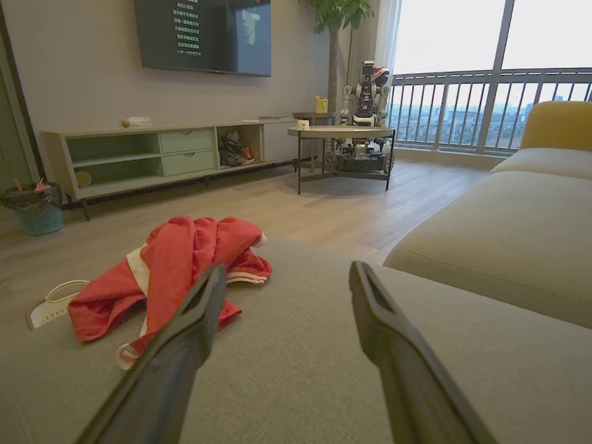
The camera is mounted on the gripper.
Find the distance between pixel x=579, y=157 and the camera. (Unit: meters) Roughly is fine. Around 1.8m.
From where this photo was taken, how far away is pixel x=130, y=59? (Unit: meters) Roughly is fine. Around 2.1m.
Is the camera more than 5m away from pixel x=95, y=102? No.
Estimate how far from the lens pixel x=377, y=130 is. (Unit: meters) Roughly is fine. Around 2.3m.
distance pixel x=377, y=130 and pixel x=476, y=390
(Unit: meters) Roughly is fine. Around 2.2m.
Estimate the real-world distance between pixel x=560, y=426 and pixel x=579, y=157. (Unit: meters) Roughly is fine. Around 2.2m.
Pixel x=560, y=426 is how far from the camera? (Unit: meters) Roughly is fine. Around 0.2m.
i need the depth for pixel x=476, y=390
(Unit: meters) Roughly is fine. Around 0.3m.
